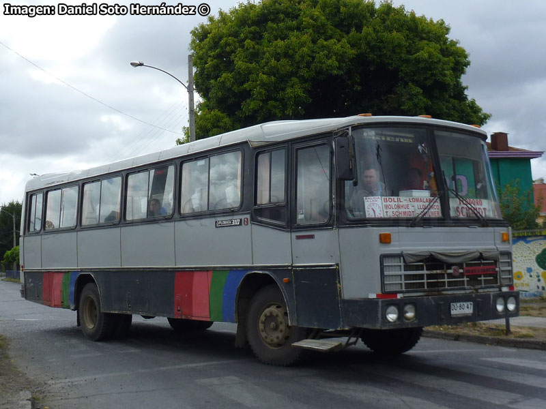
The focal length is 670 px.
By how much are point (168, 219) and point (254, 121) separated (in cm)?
1186

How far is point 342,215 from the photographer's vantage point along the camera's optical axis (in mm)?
7789

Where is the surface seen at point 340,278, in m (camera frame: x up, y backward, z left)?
(-0.85, -7.76, -0.77)

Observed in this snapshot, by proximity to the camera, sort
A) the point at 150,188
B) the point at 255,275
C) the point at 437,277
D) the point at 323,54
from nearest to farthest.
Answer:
1. the point at 437,277
2. the point at 255,275
3. the point at 150,188
4. the point at 323,54

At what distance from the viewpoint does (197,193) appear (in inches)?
411

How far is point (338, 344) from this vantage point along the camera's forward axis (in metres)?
7.82

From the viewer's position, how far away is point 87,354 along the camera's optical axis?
11188mm

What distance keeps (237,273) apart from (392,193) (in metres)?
2.70

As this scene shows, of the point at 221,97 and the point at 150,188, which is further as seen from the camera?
the point at 221,97

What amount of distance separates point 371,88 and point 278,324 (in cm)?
1620

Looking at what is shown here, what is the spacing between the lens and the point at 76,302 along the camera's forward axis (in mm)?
13727

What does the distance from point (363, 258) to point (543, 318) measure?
715cm

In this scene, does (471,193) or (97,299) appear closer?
(471,193)

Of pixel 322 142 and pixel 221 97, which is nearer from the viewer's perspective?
pixel 322 142

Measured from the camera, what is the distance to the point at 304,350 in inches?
337

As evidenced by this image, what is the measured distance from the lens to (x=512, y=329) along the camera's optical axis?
1137 centimetres

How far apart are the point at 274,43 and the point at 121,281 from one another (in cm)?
1261

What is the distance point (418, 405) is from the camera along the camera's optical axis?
658cm

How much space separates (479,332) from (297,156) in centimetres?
500

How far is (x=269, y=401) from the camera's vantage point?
22.9 ft

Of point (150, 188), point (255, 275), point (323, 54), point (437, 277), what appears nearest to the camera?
point (437, 277)

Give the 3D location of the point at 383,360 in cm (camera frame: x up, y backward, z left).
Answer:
(-216, -931, -153)

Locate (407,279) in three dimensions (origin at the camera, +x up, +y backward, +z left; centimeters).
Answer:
(-85, -757, -151)
